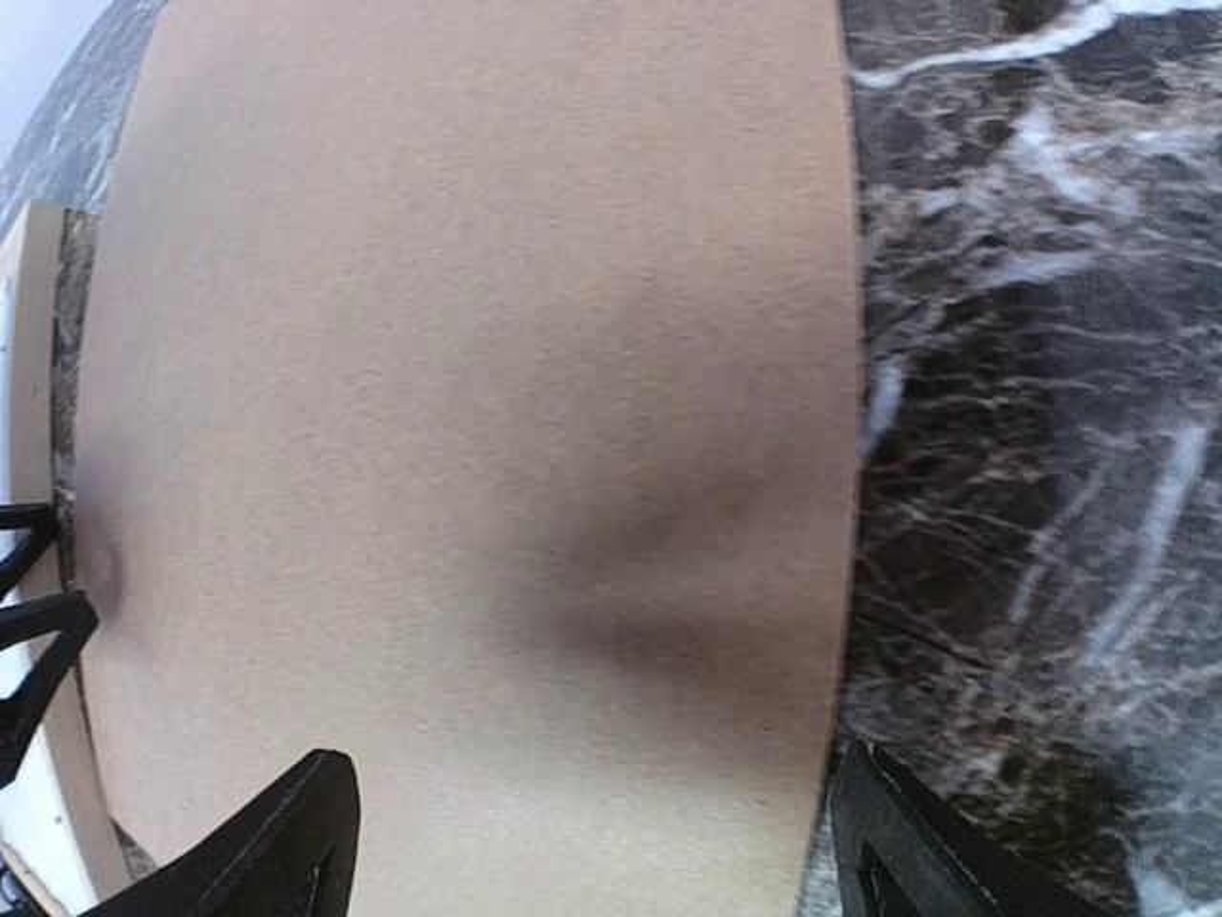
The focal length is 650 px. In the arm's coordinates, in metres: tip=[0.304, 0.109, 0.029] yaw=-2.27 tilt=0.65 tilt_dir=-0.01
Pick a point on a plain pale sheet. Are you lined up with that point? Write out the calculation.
Plain pale sheet: pixel (468, 430)
Where the gripper would land if it went straight down: (643, 747)
Offset right in the image ≈ -0.037 m
Offset up in the image ≈ 0.060 m
Image right, in the arm's axes = (cos(yaw), sin(yaw)) = (cos(-2.27), sin(-2.27)) = (-0.644, -0.765)
Image up, in the arm's axes = (-sin(yaw), cos(yaw)) = (0.765, -0.644)
Move = offset right × image right + offset up × image up = -0.037 × (-0.644, -0.765) + 0.060 × (0.765, -0.644) = (0.070, -0.010) m
Target = tip + move = (0.304, 0.109) + (0.070, -0.010) = (0.374, 0.099) m
Distance to move = √(0.070² + (-0.010)²) = 0.071 m
Lined up (within 0.02 m)? 0.071 ≥ 0.02, so no
